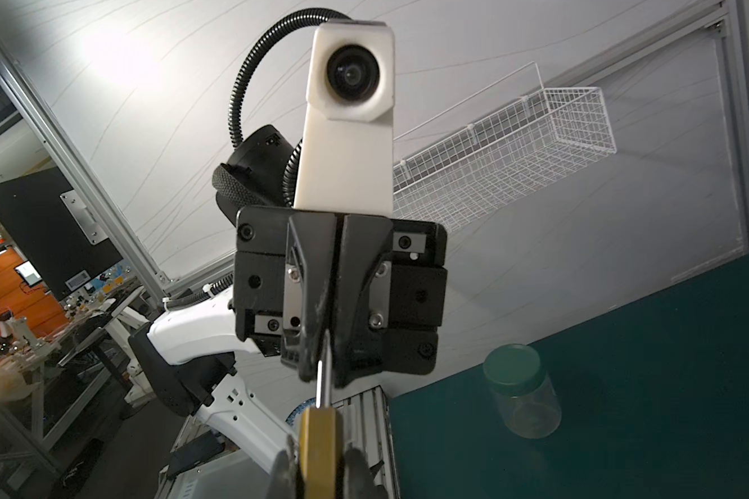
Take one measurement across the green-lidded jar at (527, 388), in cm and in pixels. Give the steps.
Real size ~ 7.8 cm
Opposite edges: (497, 402), (550, 379)
Apparent size = sqrt((550 - 497)**2 + (402 - 379)**2) = 58 px
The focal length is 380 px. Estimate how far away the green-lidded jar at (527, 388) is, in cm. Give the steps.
Distance from the camera = focal length * real size / apparent size = 380 * 7.8 / 58 = 51.1 cm
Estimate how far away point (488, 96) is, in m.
0.620
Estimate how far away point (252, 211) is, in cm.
17.4
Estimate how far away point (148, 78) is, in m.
0.639
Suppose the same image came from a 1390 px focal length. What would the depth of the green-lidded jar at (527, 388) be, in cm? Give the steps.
Distance from the camera = focal length * real size / apparent size = 1390 * 7.8 / 58 = 186.9 cm
